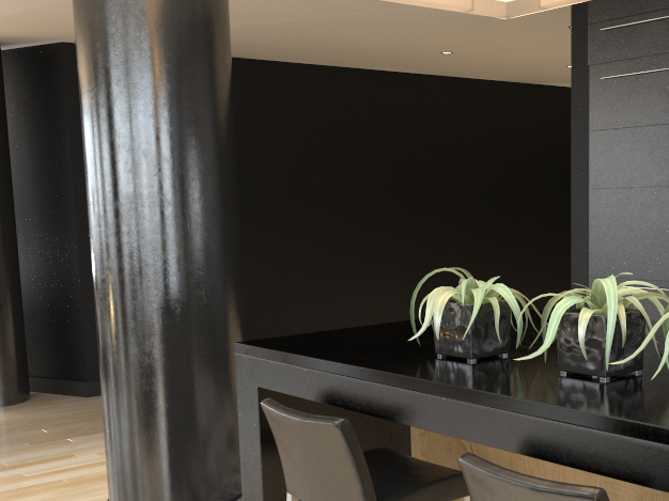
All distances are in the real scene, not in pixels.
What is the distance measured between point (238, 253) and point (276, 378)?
1563mm

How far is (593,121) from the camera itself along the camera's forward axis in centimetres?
557

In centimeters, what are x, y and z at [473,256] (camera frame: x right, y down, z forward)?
(149, 7, 1001)

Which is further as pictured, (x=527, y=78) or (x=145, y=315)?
(x=527, y=78)

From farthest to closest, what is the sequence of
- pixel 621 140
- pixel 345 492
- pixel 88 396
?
pixel 88 396, pixel 621 140, pixel 345 492

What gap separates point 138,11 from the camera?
3.71 m

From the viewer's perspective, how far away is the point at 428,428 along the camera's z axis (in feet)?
7.06

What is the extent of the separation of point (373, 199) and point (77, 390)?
331cm

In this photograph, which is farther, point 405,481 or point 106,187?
point 106,187

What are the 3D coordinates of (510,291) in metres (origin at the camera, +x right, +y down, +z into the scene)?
(0.44, 0.10, 2.36)

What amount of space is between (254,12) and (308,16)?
38cm

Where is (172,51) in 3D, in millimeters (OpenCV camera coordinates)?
(-614, -756, 3776)

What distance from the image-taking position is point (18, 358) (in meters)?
7.49

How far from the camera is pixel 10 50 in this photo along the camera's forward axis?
7.80 meters

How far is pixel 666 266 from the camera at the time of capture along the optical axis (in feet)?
17.0

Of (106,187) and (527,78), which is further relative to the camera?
(527,78)

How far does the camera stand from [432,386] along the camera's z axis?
2.13 m

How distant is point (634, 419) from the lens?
1683mm

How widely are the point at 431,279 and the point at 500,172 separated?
1.49 m

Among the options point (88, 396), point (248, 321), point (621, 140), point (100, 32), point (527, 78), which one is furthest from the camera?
point (527, 78)

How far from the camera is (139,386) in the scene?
12.4 feet

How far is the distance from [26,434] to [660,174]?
4391mm

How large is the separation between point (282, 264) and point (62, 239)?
194cm
